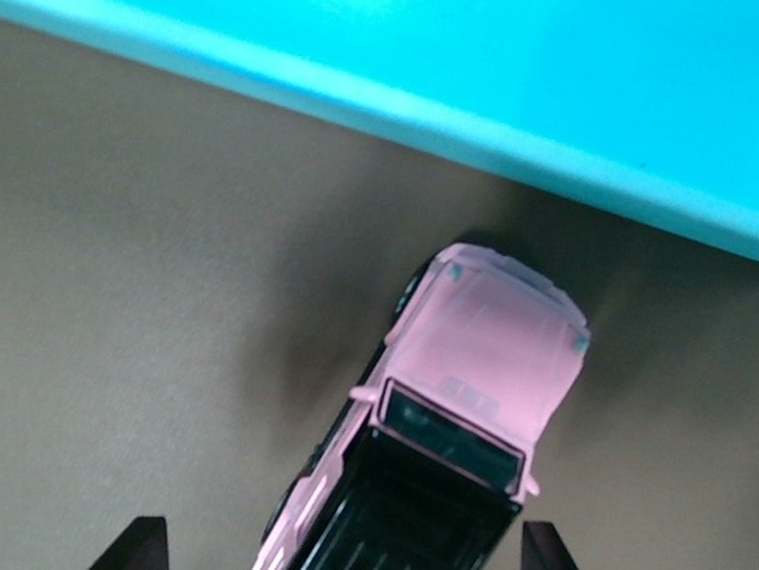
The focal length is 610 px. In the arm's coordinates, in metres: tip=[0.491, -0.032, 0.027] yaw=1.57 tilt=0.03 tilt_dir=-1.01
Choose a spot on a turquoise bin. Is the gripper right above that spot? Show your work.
Turquoise bin: at (542, 28)
Going straight down, the gripper lands at: (349, 533)
Error right in the picture ≈ 0.057 m
Error up in the picture ≈ 0.140 m
Picture right, in the arm's axes = (cos(yaw), sin(yaw)) = (cos(1.57), sin(1.57)) = (0.001, 1.000)
Picture up, in the arm's axes = (-sin(yaw), cos(yaw)) = (-1.000, 0.001)
Move = error right · picture right + error up · picture up = 0.057 · (0.001, 1.000) + 0.140 · (-1.000, 0.001) = (-0.140, 0.057) m
Goal = tip + move = (0.491, -0.032) + (-0.140, 0.057) = (0.351, 0.025) m
Distance to move = √((-0.140)² + 0.057²) = 0.151 m
Lined up (within 0.02 m)? 0.151 ≥ 0.02, so no
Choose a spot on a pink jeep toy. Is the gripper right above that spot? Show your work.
Pink jeep toy: at (417, 530)
Going straight down, the gripper lands at: (349, 533)
Error right in the picture ≈ 0.018 m
Error up in the picture ≈ 0.015 m
Picture right, in the arm's axes = (cos(yaw), sin(yaw)) = (cos(1.57), sin(1.57)) = (0.001, 1.000)
Picture up, in the arm's axes = (-sin(yaw), cos(yaw)) = (-1.000, 0.001)
Move = error right · picture right + error up · picture up = 0.018 · (0.001, 1.000) + 0.015 · (-1.000, 0.001) = (-0.015, 0.018) m
Goal = tip + move = (0.491, -0.032) + (-0.015, 0.018) = (0.476, -0.014) m
Distance to move = √((-0.015)² + 0.018²) = 0.023 m
Lined up (within 0.02 m)? 0.023 ≥ 0.02, so no
